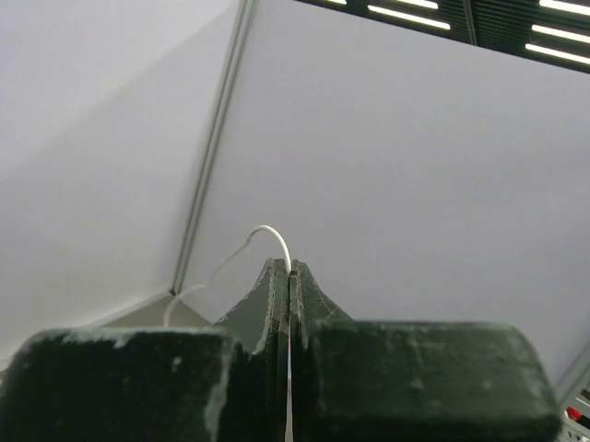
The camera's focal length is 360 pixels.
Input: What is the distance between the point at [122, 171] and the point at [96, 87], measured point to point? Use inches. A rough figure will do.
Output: It comes to 8 inches.
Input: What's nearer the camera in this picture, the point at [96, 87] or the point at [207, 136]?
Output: The point at [96, 87] sits closer.
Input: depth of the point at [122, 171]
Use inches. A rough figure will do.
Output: About 33 inches.
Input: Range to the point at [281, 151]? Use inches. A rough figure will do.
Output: Somewhere near 37 inches.
